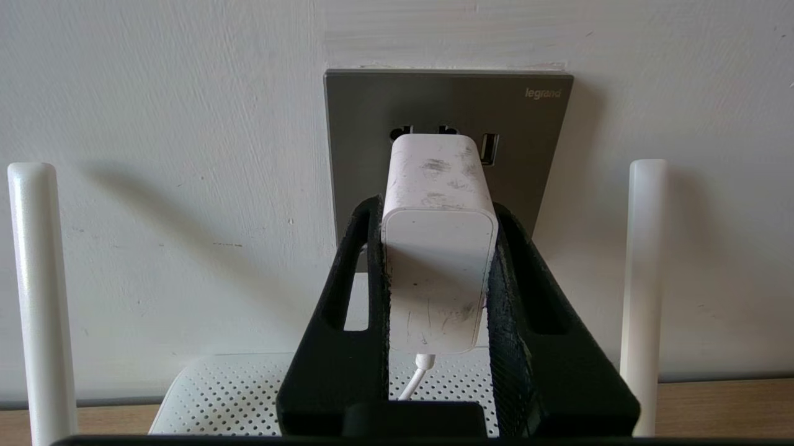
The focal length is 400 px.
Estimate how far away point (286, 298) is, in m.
0.202
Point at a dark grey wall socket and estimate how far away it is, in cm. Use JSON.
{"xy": [500, 107], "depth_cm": 14.8}
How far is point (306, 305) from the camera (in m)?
0.205
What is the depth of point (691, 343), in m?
0.245
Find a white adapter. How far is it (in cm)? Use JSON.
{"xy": [439, 225], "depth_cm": 10.1}
